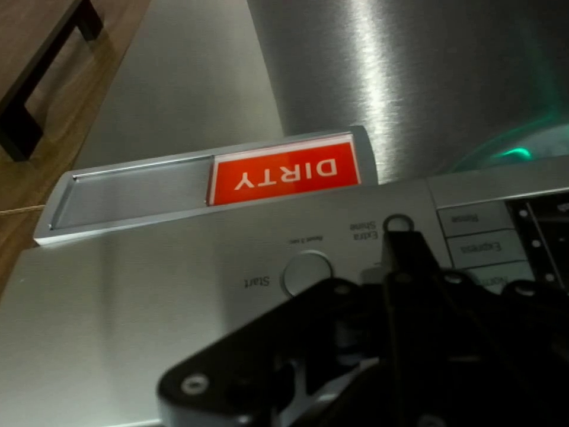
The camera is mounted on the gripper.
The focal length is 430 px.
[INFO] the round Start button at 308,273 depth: 18.2 cm
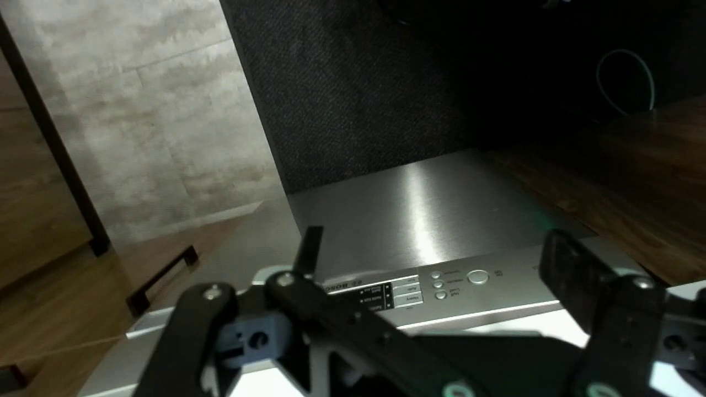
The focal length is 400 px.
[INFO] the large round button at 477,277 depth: 41.4 cm
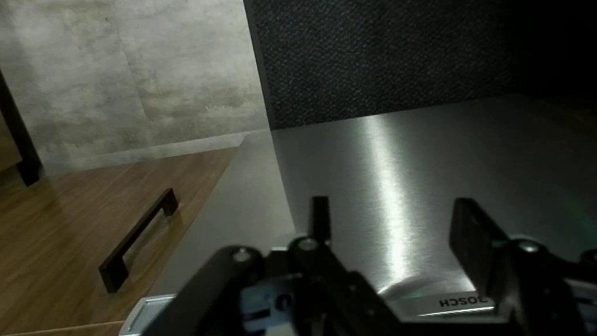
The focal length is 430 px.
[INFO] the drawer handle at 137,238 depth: 53.9 cm
